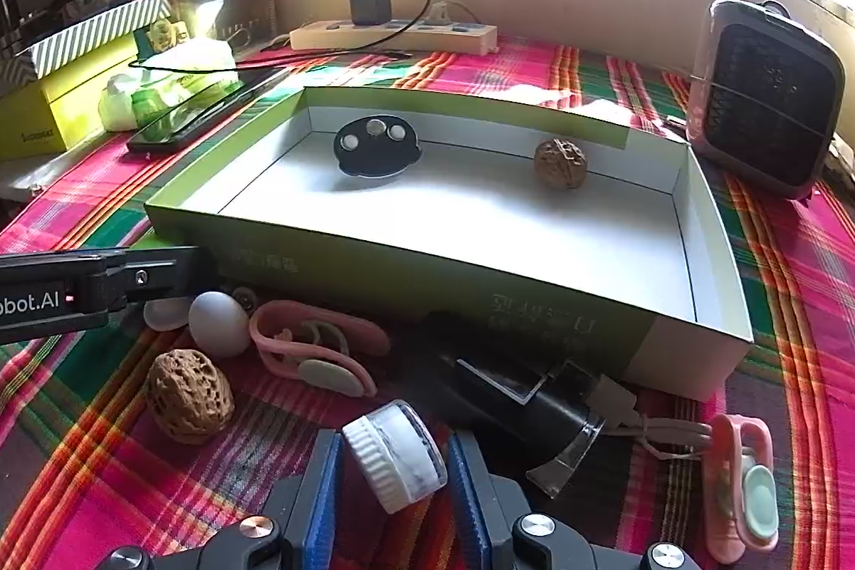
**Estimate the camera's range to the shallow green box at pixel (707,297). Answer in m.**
0.145 m

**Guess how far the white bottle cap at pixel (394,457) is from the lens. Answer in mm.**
103 mm

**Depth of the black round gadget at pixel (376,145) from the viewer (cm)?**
22.2 cm

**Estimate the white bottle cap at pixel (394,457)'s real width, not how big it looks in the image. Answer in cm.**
1.9 cm

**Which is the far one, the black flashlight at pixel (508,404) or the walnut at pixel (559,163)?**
the walnut

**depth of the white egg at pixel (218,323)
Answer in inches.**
5.7 in

